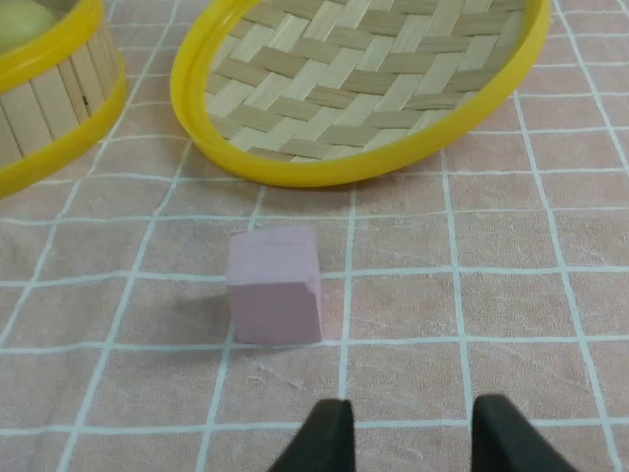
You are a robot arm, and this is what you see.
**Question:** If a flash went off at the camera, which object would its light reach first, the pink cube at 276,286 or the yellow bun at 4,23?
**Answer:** The pink cube.

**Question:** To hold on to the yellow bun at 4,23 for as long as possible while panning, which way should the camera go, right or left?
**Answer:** Left.

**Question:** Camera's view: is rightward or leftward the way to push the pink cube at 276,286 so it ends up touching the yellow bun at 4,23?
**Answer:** Leftward.

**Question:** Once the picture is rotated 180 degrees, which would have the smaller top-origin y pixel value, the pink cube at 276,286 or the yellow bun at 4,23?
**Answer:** The pink cube.

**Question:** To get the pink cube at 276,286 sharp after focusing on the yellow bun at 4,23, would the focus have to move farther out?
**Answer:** No.

